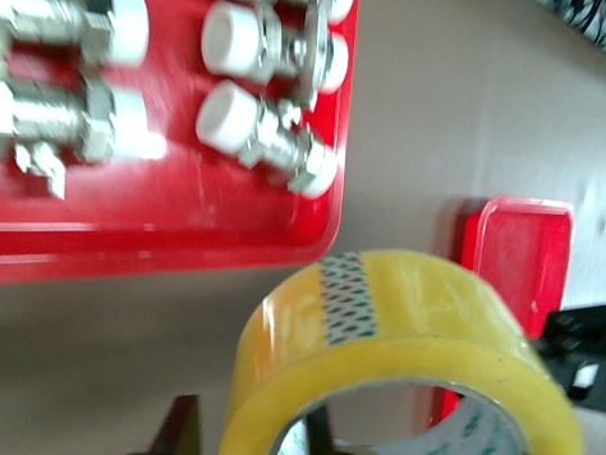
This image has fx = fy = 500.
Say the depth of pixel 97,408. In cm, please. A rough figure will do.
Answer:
Approx. 32 cm
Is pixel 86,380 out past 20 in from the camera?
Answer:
No
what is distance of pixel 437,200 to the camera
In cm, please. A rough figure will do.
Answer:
Approx. 56 cm
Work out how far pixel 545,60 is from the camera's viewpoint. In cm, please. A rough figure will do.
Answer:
Approx. 69 cm
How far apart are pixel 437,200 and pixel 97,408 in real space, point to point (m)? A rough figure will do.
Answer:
Approx. 0.40 m
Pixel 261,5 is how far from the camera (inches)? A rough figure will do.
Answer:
Approx. 13 in
